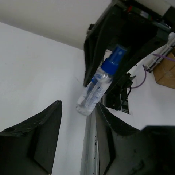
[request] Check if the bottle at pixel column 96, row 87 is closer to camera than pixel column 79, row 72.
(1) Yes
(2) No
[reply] 1
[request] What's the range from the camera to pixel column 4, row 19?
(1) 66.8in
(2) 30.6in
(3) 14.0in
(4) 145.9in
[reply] 2
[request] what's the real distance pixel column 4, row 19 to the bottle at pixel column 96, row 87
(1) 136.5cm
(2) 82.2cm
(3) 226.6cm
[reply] 2
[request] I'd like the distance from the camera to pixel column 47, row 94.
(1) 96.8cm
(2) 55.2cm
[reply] 2
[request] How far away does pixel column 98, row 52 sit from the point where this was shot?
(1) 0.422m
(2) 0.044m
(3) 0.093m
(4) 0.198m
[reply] 4
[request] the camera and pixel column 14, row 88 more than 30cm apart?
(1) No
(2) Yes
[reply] 2
